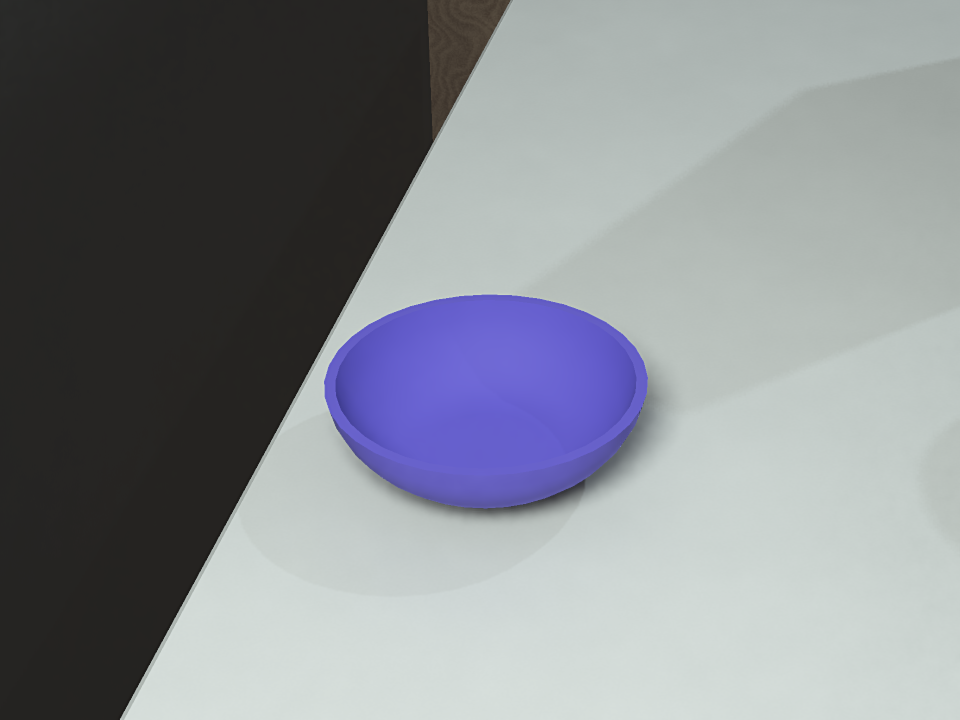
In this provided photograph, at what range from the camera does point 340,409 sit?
544 millimetres

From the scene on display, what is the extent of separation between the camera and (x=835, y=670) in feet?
1.621

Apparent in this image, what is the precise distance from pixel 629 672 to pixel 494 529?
0.211 ft

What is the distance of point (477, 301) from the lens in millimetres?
587

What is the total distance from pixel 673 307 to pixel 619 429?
106 mm

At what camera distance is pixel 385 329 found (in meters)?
0.579

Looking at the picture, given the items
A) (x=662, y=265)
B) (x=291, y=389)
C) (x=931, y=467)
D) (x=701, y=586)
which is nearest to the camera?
(x=701, y=586)

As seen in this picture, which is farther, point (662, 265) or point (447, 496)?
point (662, 265)

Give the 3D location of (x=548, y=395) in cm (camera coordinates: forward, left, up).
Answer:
(58.2, -1.9, -1.0)

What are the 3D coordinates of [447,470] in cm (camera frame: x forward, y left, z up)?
(52.0, 0.8, -2.8)

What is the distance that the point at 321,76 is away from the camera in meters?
1.050

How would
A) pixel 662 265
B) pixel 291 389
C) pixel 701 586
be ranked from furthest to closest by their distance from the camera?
pixel 291 389 → pixel 662 265 → pixel 701 586

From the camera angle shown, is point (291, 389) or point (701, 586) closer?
point (701, 586)

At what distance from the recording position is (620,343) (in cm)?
56.7

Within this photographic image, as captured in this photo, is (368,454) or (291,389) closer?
(368,454)

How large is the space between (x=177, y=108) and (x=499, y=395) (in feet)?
1.058

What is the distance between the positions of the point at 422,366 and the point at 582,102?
0.640ft

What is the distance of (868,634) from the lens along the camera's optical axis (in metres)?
0.505

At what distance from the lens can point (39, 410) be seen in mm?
755

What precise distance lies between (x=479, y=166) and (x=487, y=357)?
0.136 meters

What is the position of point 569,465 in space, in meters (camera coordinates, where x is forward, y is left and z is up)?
(0.524, -0.022, -0.026)

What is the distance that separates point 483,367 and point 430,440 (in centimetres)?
3.2

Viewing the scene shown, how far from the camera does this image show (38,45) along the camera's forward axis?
28.37 inches
